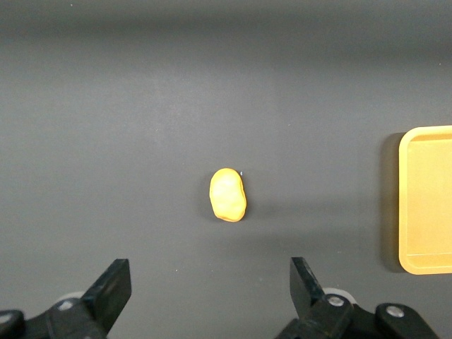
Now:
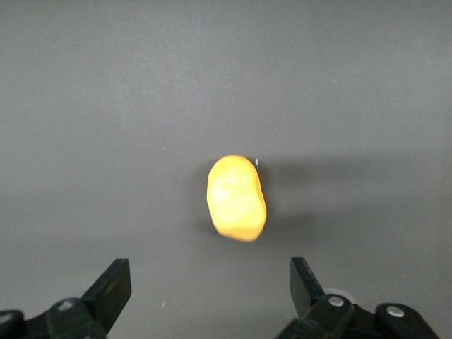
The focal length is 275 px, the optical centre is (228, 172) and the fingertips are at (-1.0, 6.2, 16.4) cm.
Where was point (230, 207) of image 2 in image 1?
[224, 199]
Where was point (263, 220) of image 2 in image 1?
[244, 207]
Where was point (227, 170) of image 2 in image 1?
[222, 176]
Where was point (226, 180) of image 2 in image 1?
[222, 182]
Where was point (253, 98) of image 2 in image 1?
[240, 134]
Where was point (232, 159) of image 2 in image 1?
[226, 169]
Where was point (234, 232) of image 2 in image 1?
[226, 214]
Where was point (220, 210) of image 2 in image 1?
[218, 201]
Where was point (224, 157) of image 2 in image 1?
[221, 169]
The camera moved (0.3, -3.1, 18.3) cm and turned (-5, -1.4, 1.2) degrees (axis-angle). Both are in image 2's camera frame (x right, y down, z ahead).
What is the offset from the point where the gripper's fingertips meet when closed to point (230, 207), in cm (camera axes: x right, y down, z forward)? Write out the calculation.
In image 1: (224, 199)
Lens distortion: small
Without the rotation = (224, 199) rotated by (5, 1.4, -1.2) degrees = (231, 175)
Parallax in y = 175 − 207 = -32 px
Pixels from centre = 175 − 172 = 3 px
Depth = (focal length × move down − pixels from centre × move ahead) / parallax = (275 × (-3.1) − 3 × 18.3) / (-32) = (-852.5 − 54.9) / (-32) = -907.4 / (-32) = 28.4 cm
Right of the camera = (x − centre x) × depth / focal length = (230 − 228) × 28.4 / 275 = 0.2 cm
Down from the camera = (y − centre y) × depth / focal length = (207 − 172) × 28.4 / 275 = 3.6 cm
Offset = (right, down, depth) − fingertips = (0.2, 3.6, 28.4) − (-1.0, 6.2, 16.4) = (1.2, -2.6, 12.0) cm
Between the fingers? no
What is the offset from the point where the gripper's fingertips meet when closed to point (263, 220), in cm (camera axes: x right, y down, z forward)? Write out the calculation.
In image 1: (244, 207)
Lens distortion: small
Without the rotation = (244, 207) rotated by (5, 1.4, -1.2) degrees = (251, 182)
Parallax in y = 182 − 220 = -38 px
Pixels from centre = 182 − 172 = 10 px
Depth = (focal length × move down − pixels from centre × move ahead) / parallax = (275 × (-3.1) − 10 × 18.3) / (-38) = (-852.5 − 183) / (-38) = -1035.5 / (-38) = 27.2 cm
Right of the camera = (x − centre x) × depth / focal length = (263 − 228) × 27.2 / 275 = 3.5 cm
Down from the camera = (y − centre y) × depth / focal length = (220 − 172) × 27.2 / 275 = 4.7 cm
Offset = (right, down, depth) − fingertips = (3.5, 4.7, 27.2) − (-1.0, 6.2, 16.4) = (4.5, -1.5, 10.8) cm
Between the fingers? no
